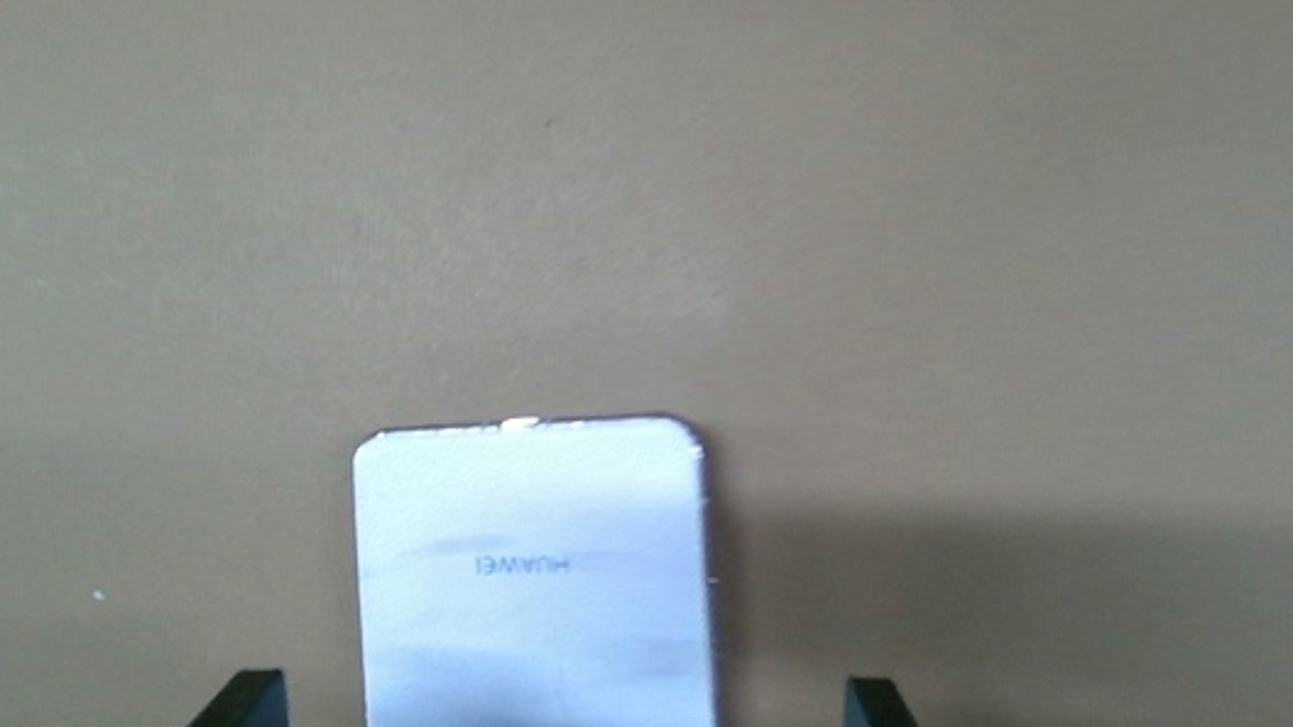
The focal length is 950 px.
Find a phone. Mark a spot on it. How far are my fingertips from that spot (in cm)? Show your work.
Where the fingertips would meet: at (575, 701), depth ≈ 16.4 cm
Phone: at (537, 622), depth ≈ 19.3 cm
Forward = object depth - fingertip depth = 19.3 - 16.4 = 2.9 cm
Right of the fingertips ≈ -1.0 cm
Down from the fingertips ≈ -0.5 cm
Distance = √(forward² + right² + down²) = √(2.9² + (-1.0)² + (-0.5)²) = 3.1 cm
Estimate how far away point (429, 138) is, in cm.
21.7
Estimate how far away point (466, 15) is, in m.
0.22
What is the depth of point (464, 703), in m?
0.19
